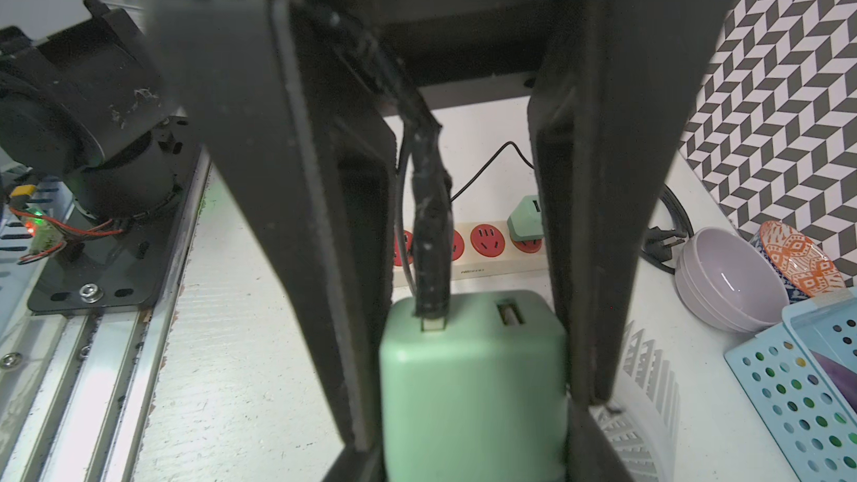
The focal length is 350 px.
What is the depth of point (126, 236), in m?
0.281
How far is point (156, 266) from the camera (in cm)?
27.7
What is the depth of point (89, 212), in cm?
27.1
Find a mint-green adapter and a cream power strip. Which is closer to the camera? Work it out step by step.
Mint-green adapter: pixel (473, 379), depth ≈ 6.7 cm
Cream power strip: pixel (487, 253), depth ≈ 34.7 cm
Depths: 6.7 < 34.7
Answer: mint-green adapter
